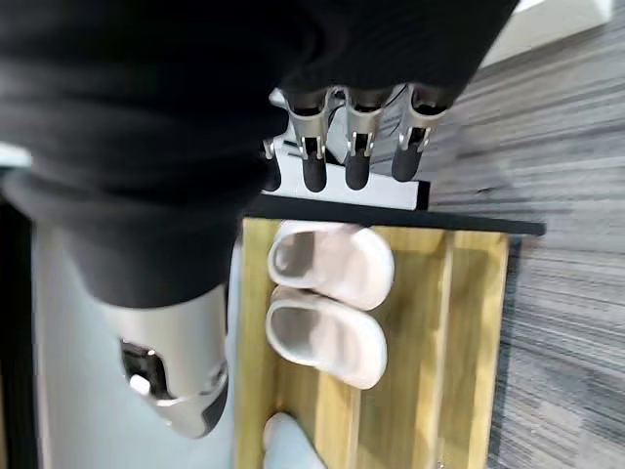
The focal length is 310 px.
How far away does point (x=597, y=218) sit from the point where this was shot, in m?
0.502

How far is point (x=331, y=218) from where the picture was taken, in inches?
12.5

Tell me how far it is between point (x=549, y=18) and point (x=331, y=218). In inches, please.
21.4

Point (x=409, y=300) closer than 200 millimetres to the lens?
no

